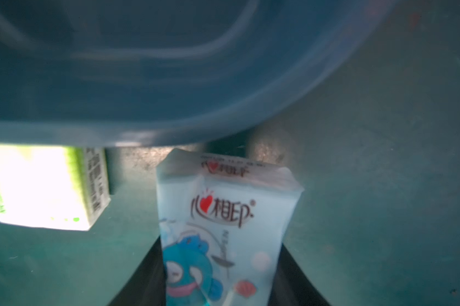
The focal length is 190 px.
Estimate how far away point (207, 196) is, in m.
0.064
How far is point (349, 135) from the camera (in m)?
0.109
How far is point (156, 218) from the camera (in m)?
0.134
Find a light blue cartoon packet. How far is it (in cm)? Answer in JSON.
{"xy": [226, 230], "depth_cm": 6.5}
